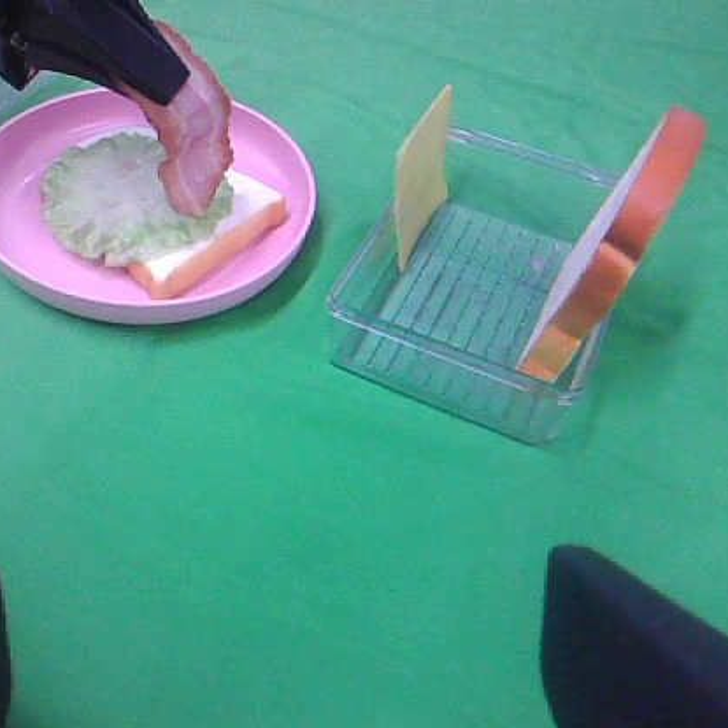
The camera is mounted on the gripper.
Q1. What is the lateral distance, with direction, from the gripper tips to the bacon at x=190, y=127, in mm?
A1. 30 mm left or so.

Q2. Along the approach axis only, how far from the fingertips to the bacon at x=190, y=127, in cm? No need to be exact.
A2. 37 cm ahead.

